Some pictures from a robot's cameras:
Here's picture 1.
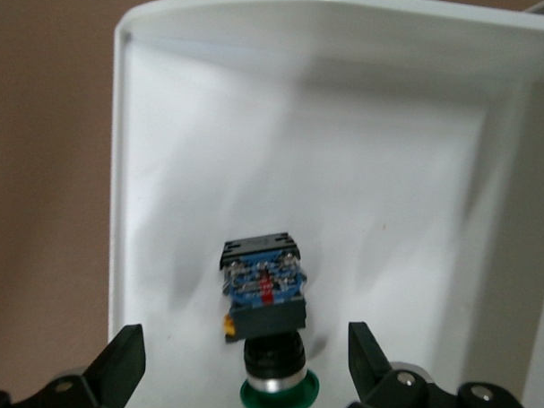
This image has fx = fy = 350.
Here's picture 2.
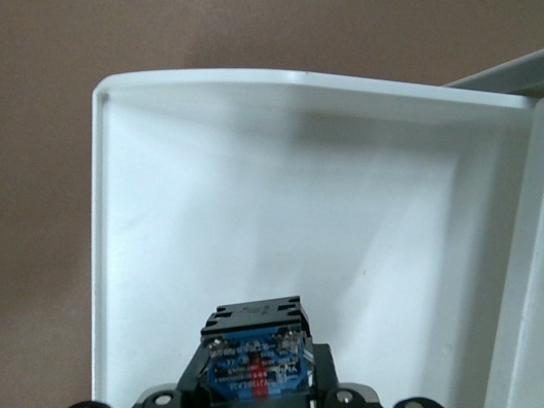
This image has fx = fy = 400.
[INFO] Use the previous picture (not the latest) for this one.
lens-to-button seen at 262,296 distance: 0.151 m
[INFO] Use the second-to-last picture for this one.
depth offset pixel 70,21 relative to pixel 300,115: 0.038 m
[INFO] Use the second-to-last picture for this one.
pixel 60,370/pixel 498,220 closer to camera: pixel 498,220
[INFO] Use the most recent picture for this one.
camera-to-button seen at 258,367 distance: 0.126 m
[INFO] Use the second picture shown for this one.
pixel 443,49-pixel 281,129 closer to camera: pixel 281,129
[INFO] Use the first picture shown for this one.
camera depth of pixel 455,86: 0.183 m
